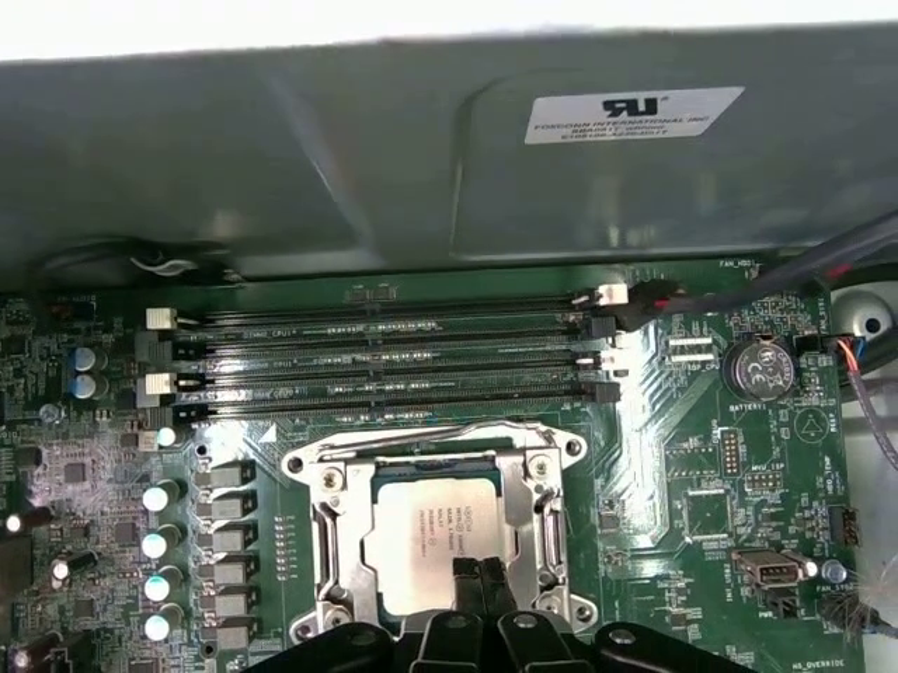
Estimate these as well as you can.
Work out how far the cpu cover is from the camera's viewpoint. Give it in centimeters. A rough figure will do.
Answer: 18
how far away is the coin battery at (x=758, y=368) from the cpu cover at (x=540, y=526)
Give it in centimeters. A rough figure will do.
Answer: 9
